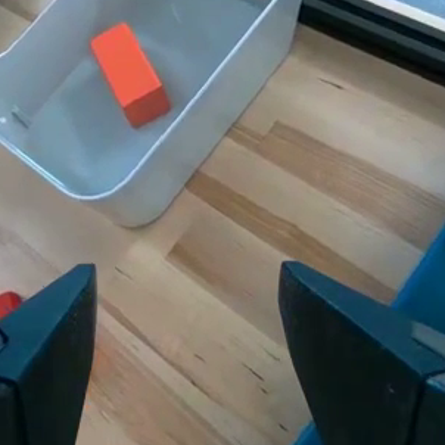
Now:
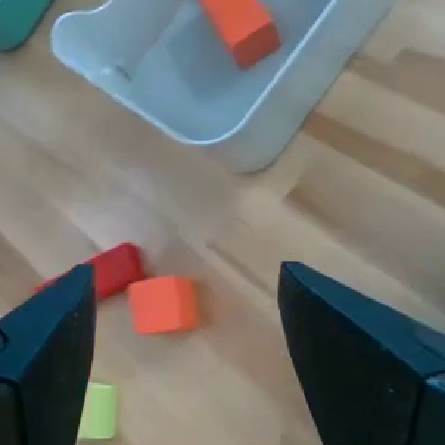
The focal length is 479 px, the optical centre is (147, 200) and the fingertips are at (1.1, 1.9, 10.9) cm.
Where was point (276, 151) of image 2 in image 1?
[161, 207]
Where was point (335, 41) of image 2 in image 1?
[217, 110]
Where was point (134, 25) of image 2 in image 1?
[32, 77]
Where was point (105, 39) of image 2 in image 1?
[1, 87]
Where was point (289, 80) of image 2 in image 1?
[174, 141]
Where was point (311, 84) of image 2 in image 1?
[195, 147]
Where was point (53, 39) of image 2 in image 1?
out of view
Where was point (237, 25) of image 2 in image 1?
[131, 86]
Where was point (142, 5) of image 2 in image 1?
[40, 58]
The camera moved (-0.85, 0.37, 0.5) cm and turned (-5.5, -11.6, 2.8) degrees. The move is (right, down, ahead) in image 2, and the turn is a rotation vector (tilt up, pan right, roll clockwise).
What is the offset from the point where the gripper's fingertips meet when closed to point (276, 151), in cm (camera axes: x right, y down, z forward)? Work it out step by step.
In image 1: (161, 207)
Lens distortion: small
With the camera's turn undone = (161, 207) rotated by (5.5, 11.6, -2.8) degrees = (259, 157)
Parallax in x = 259 - 276 = -17 px
Pixels from centre = 259 - 147 = 112 px
Depth = (focal length · move right - pixels from centre · move ahead) / parallax = (479 · (-0.85) - 112 · 0.5) / (-17) = (-407.15 - 56) / (-17) = -463.15 / (-17) = 27.2 cm
Right of the camera = (x - centre x) · depth / focal length = (276 - 147) · 27.2 / 479 = 7.3 cm
Down from the camera = (y - centre y) · depth / focal length = (151 - 200) · 27.2 / 479 = -2.8 cm
Offset = (right, down, depth) - fingertips = (7.3, -2.8, 27.2) - (1.1, 1.9, 10.9) = (6.2, -4.7, 16.3) cm
Would the fingertips close on that exact spot? no
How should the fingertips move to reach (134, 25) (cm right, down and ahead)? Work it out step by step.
In image 1: (32, 77)
Lens distortion: small
With the camera's turn undone = (32, 77) rotated by (5.5, 11.6, -2.8) degrees = (122, 34)
Parallax in x = 122 - 134 = -12 px
Pixels from centre = 122 - 147 = -25 px
Depth = (focal length · move right - pixels from centre · move ahead) / parallax = (479 · (-0.85) - (-25) · 0.5) / (-12) = (-407.15 - (-12.5)) / (-12) = -394.65 / (-12) = 32.9 cm
Right of the camera = (x - centre x) · depth / focal length = (134 - 147) · 32.9 / 479 = -0.9 cm
Down from the camera = (y - centre y) · depth / focal length = (25 - 200) · 32.9 / 479 = -12.0 cm
Offset = (right, down, depth) - fingertips = (-0.9, -12.0, 32.9) - (1.1, 1.9, 10.9) = (-2.0, -13.9, 22.0) cm
Would the fingertips close on that exact spot? no
